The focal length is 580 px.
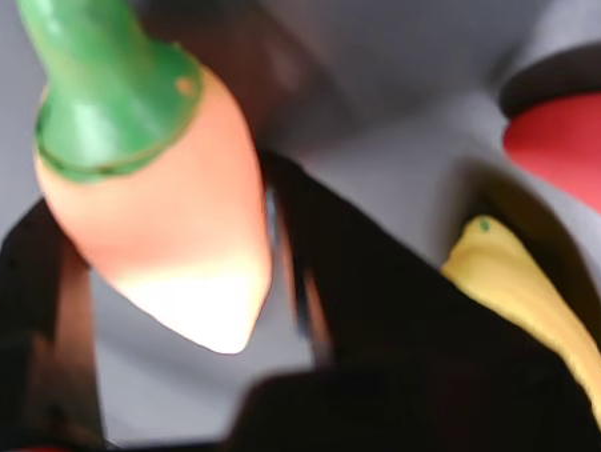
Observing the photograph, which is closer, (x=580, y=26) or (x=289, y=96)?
(x=580, y=26)

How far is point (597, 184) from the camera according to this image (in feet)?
0.296

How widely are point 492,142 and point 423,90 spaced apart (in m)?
0.019

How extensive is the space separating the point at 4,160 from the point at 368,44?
125mm

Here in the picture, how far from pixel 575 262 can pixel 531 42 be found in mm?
62

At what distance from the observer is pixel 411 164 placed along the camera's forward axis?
0.410 ft

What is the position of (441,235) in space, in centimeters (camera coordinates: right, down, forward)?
(3.5, 0.2, 13.8)

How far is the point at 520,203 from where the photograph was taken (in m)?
0.123

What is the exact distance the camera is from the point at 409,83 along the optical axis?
0.360ft

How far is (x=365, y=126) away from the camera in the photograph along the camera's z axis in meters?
0.121

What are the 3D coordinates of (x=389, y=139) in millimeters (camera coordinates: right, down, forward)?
(19, -19, 122)

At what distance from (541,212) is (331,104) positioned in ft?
0.178

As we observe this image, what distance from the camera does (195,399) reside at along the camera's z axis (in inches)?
10.33

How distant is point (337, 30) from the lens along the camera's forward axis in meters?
0.106

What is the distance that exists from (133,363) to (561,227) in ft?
0.653

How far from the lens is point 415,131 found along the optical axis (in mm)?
118

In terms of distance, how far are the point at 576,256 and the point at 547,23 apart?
0.208 feet

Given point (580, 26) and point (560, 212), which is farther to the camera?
point (560, 212)

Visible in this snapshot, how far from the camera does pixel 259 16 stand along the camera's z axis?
0.108 meters

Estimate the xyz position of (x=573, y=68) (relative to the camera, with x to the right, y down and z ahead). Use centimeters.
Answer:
(5.2, -2.9, 9.5)
